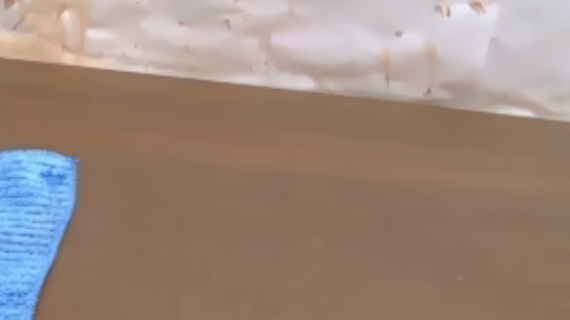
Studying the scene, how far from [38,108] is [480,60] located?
0.393 metres

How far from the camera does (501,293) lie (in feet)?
1.376

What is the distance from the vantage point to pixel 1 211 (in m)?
0.394

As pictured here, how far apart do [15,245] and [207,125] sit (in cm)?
20.7

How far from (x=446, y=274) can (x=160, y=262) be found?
174 mm

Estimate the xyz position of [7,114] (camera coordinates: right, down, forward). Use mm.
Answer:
(-212, -35, 505)

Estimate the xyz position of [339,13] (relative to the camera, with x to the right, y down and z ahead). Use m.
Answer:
(0.047, -0.129, 0.610)

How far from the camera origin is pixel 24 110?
512mm

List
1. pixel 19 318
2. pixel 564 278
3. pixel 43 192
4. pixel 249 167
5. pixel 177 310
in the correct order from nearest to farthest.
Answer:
pixel 19 318
pixel 177 310
pixel 43 192
pixel 564 278
pixel 249 167

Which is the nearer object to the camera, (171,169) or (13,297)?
(13,297)

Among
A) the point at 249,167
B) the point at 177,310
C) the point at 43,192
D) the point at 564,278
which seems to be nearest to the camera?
the point at 177,310

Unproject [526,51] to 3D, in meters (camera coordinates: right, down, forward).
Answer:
(0.218, -0.098, 0.644)

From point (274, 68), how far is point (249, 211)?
21.5 cm

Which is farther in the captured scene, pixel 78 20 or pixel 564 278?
pixel 78 20

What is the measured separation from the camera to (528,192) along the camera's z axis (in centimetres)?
53.6

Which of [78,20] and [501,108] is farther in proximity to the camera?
[501,108]

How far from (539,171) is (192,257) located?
31.7cm

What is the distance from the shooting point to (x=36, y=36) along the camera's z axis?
0.591 m

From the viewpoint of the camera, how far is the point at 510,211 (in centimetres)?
50.5

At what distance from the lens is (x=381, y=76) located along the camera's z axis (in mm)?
640

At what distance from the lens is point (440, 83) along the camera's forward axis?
0.649 metres

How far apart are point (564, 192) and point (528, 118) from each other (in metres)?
0.134

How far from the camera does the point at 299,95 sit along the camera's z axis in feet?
2.041
